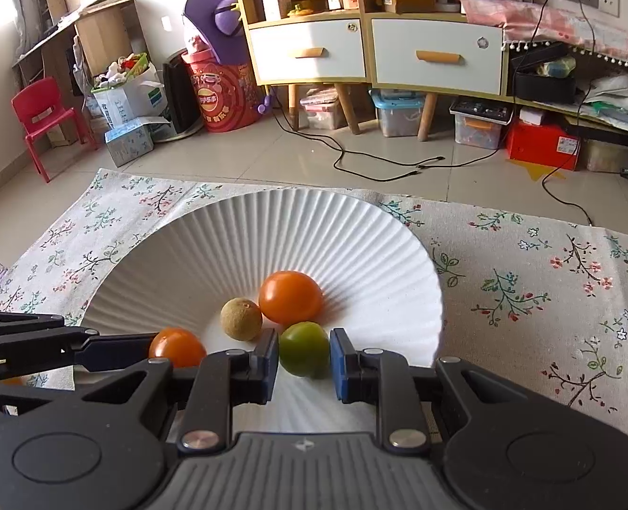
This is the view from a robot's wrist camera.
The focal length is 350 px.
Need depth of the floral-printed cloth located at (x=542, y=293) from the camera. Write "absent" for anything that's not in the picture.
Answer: 19.8 cm, roughly.
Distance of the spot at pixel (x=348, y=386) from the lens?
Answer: 9.4 cm.
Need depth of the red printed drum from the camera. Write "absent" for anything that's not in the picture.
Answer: Estimated at 116.7 cm.
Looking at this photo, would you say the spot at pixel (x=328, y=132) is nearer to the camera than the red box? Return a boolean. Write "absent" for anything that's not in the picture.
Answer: False
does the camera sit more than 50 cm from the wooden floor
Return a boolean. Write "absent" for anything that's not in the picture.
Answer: absent
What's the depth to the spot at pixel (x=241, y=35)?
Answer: Around 100.7 cm.
